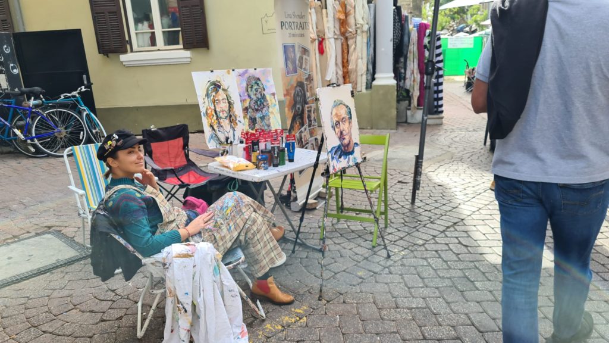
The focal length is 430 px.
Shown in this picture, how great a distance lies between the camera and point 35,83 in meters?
7.79

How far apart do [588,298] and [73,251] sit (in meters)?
4.09

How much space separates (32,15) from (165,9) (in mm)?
2614

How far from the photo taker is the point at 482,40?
1928cm

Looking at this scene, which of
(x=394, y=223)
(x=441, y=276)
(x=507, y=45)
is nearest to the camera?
(x=507, y=45)

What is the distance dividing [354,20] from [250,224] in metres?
6.24

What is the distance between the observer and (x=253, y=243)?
2795 mm

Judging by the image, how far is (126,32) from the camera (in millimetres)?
8242

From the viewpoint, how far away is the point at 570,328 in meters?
2.22

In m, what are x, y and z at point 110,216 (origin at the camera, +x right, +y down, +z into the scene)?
(-1.08, 0.25, 2.39)

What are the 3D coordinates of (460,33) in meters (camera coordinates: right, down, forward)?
(8.11, -7.18, 22.47)

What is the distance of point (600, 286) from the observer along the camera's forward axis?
3.03 metres

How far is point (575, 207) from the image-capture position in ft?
5.99

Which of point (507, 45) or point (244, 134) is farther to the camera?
point (244, 134)

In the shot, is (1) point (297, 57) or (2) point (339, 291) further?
(1) point (297, 57)

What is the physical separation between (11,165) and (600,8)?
25.6 ft

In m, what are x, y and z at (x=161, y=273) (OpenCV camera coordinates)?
(-0.83, 0.59, 2.49)

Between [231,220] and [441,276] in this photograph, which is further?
[441,276]

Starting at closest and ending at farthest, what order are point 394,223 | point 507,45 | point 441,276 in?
point 507,45, point 441,276, point 394,223

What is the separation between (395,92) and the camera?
8.56m

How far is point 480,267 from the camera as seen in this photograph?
3.36 metres

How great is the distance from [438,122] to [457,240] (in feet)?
20.1

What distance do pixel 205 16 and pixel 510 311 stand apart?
7559 millimetres
